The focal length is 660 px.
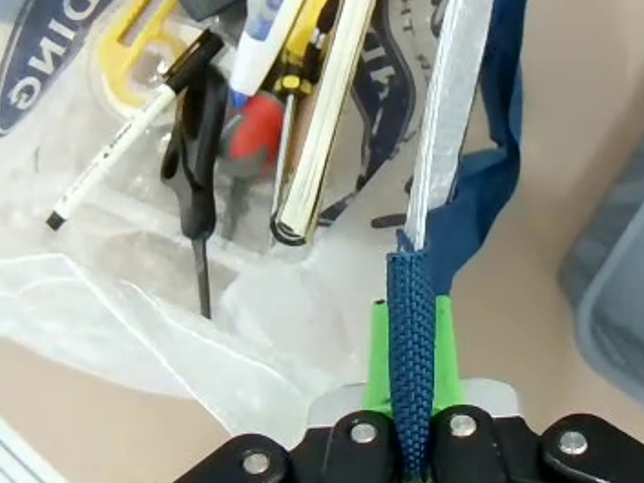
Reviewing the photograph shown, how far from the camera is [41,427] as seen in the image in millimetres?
428

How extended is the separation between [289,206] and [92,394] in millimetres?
308

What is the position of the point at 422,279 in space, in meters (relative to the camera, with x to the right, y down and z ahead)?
(0.017, 0.007, 0.115)

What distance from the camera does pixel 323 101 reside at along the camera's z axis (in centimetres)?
15.8

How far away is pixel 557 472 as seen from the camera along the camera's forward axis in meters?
0.094

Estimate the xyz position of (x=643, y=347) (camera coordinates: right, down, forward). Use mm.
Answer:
(184, 65, 350)

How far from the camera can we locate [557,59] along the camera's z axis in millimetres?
340

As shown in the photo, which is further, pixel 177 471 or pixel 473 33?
pixel 177 471

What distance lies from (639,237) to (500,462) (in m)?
0.297

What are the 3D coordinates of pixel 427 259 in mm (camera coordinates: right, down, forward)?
(19, 3, 116)

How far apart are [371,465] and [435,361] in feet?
0.099

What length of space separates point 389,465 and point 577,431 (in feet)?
0.102

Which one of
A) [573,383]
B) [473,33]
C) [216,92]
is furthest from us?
[573,383]

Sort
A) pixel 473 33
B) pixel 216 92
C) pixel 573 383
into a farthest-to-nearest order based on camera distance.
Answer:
pixel 573 383, pixel 216 92, pixel 473 33

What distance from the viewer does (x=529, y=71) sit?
345mm

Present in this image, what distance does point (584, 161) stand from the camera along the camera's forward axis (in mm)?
348

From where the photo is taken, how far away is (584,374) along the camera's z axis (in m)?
0.359

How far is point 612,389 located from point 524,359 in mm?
57

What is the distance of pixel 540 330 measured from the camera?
0.363 m

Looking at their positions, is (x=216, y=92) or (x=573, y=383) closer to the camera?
(x=216, y=92)

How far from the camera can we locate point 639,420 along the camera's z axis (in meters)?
0.354

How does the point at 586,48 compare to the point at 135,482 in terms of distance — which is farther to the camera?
the point at 135,482

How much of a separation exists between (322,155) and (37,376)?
348 millimetres
